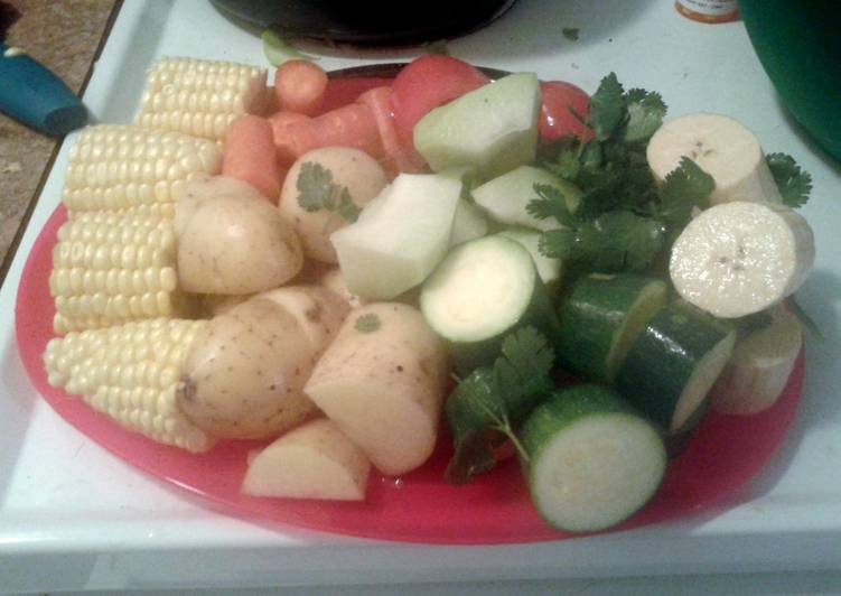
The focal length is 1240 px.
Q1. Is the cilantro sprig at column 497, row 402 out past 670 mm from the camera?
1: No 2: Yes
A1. 1

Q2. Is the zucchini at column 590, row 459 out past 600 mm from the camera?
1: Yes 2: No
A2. 2

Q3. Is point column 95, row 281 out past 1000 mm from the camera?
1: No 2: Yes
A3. 1

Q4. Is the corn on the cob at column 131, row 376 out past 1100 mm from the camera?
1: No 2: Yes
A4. 1

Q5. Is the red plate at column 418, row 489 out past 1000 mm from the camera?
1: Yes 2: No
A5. 2

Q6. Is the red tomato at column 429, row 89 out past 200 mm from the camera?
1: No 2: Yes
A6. 2

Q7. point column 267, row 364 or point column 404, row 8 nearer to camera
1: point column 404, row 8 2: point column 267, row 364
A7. 2

